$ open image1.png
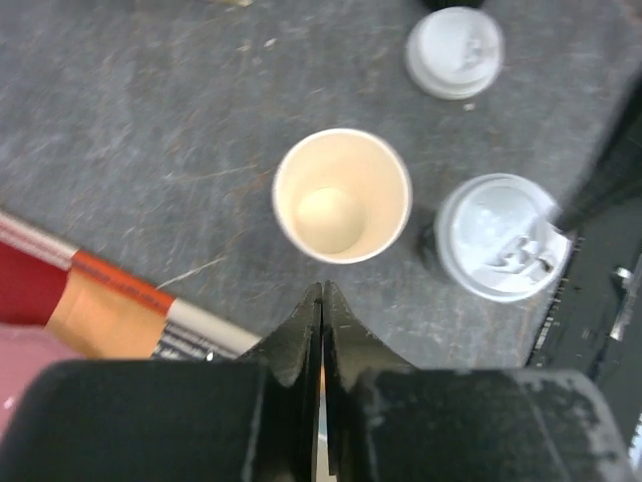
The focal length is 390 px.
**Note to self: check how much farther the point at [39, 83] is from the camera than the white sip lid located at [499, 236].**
9.0 cm

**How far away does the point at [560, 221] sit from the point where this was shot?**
18.9 cm

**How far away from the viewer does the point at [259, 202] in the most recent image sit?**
36.1 cm

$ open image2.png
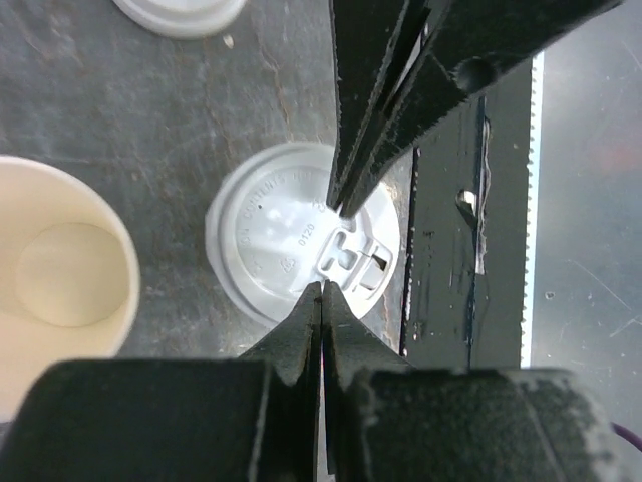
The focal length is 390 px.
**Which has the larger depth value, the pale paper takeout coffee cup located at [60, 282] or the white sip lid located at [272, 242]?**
The pale paper takeout coffee cup

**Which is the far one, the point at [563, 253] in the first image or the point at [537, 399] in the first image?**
The point at [563, 253] in the first image

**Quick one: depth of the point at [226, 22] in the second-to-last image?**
37.8 cm

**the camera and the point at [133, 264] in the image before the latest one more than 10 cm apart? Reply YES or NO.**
YES

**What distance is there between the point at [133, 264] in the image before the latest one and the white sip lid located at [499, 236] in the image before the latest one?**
30.0 cm

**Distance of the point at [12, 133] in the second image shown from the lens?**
22.4 cm

